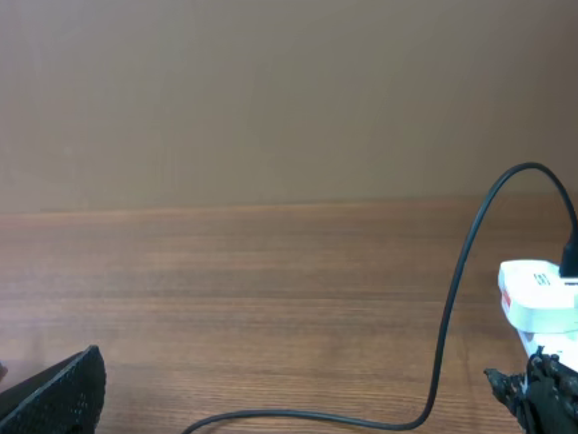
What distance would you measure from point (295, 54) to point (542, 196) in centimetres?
38.2

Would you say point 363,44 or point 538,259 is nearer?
point 538,259

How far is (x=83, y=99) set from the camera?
630 millimetres

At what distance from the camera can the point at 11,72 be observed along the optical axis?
63.0 cm

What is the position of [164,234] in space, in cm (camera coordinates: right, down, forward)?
(-16.7, 2.3, 59.7)

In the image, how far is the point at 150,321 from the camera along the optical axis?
0.426 meters

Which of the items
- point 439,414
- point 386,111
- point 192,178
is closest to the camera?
point 439,414

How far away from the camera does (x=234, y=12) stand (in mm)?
545

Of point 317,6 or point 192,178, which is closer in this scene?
point 317,6

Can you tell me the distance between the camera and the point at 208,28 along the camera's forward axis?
22.02 inches

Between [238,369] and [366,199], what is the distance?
0.344 meters

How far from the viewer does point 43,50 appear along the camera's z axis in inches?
23.89

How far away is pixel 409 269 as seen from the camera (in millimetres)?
454

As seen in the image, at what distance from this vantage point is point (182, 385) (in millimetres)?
345

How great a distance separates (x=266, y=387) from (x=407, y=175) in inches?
14.99

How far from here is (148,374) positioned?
361 millimetres

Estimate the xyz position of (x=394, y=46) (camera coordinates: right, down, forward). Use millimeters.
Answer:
(132, -214, 533)

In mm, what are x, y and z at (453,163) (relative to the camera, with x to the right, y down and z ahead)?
(228, -74, 587)

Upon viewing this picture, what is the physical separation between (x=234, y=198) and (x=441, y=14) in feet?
1.234

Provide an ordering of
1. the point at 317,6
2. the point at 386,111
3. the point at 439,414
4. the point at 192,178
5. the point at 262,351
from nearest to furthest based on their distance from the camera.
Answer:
the point at 439,414 < the point at 262,351 < the point at 317,6 < the point at 386,111 < the point at 192,178

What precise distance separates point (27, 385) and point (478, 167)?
0.602 m

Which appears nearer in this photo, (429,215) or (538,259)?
(538,259)

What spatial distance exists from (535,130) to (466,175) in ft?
0.343
